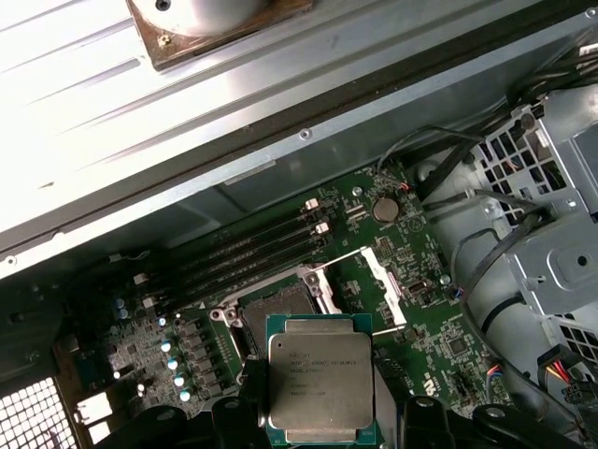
**Which object has the greater depth, the spot at (118, 197) or the spot at (320, 88)?**
The spot at (320, 88)

**The cpu cover at (388, 284) from the spot at (118, 197), distance? Measure in centimeters.**
21.4 cm

**How far does the cpu cover at (388, 284) lie from the point of view of this shot? Measure in centimeters.**
29.9 cm

